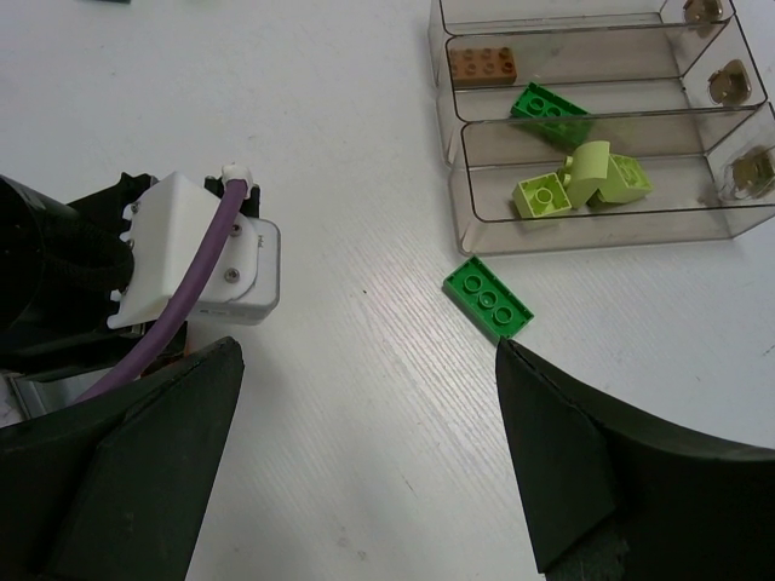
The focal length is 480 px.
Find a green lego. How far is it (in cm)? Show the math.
Position in the image: (477, 291)
Opposite edges: (455, 269), (517, 332)
Apparent size = sqrt((517 - 455)^2 + (332 - 269)^2) = 88 px
Actual size: about 6.5 cm
Depth = focal length * actual size / apparent size = 480 * 6.5 / 88 = 35.5 cm
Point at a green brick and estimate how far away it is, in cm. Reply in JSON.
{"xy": [537, 103], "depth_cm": 40.2}
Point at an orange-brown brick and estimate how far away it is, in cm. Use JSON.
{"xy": [477, 67], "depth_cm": 40.9}
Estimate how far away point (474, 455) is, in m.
0.33
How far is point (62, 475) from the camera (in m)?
0.07
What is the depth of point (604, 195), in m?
0.36
